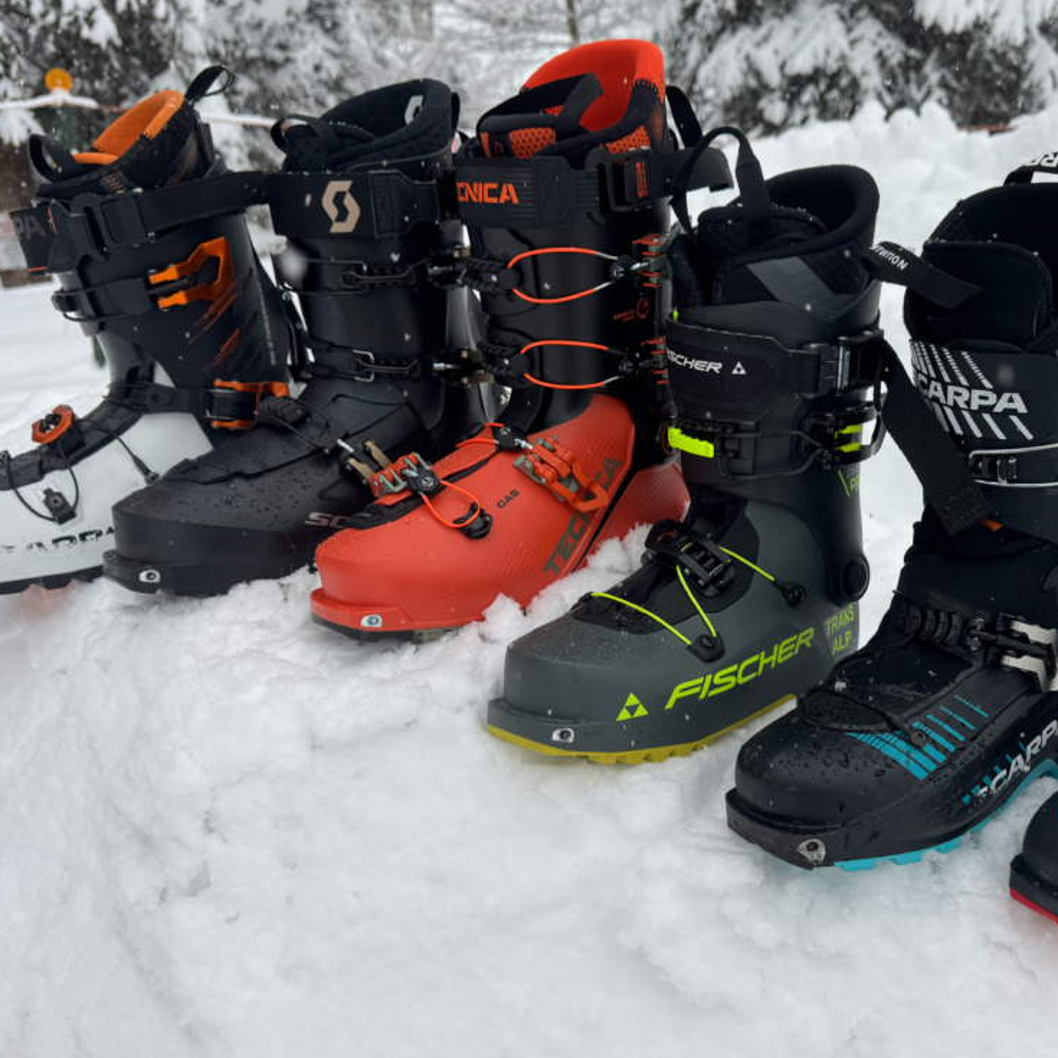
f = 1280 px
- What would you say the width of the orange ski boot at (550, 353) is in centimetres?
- 10.3 cm.
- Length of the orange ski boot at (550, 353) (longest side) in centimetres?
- 34.0 cm.
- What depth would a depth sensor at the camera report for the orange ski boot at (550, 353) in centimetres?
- 71.7 cm.
